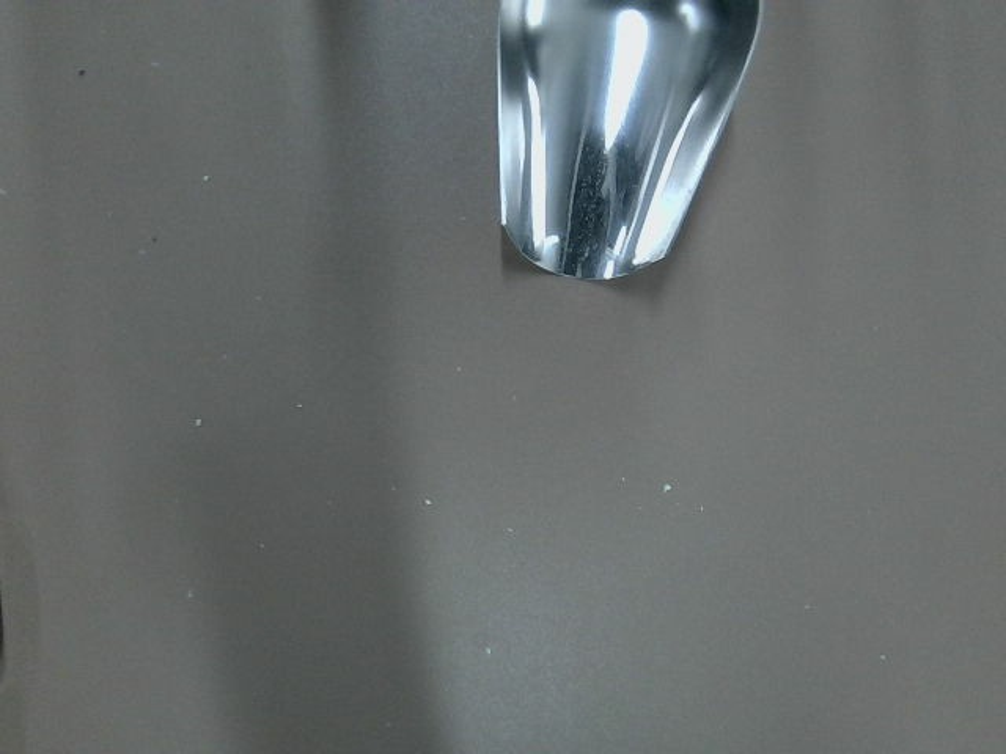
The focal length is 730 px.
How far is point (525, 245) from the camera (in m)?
0.296
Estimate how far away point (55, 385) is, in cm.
30.6
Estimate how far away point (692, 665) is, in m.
0.314
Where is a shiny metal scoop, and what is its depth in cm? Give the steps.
Location: (616, 87)
Edge pixels: (500, 139), (717, 139)
Size in pixels = 717 - 500 = 217 px
Real size ≈ 8.5 cm
Depth = focal length × real size / size in pixels = 730 × 8.5 / 217 = 28.6 cm
